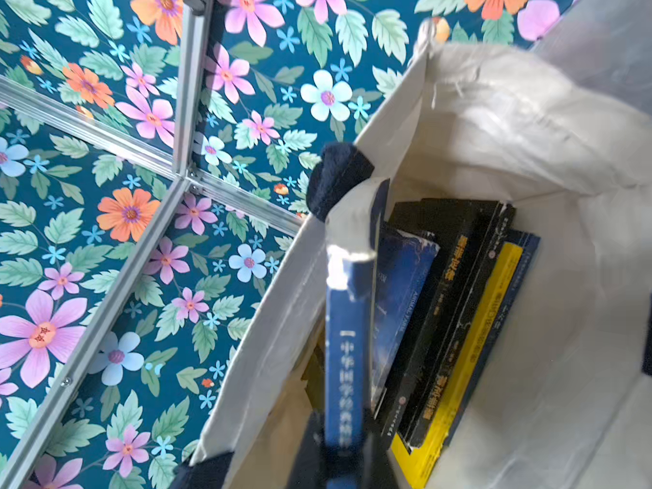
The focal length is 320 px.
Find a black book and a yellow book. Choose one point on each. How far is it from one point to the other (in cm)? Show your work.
Black book: at (492, 212), depth ≈ 27.2 cm
Yellow book: at (418, 459), depth ≈ 27.0 cm
Gap in the image plane ≈ 20.2 cm
Depth gap = 27.2 − 27.0 = 0.2 cm
Total distance = √(gap in the image plane² + depth gap²) = √(20.2² + 0.2²) = 20.2 cm
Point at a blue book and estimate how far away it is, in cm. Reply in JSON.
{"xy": [405, 250], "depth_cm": 29.8}
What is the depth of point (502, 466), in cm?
21.3
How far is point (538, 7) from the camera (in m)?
0.372
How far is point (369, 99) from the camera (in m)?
0.516
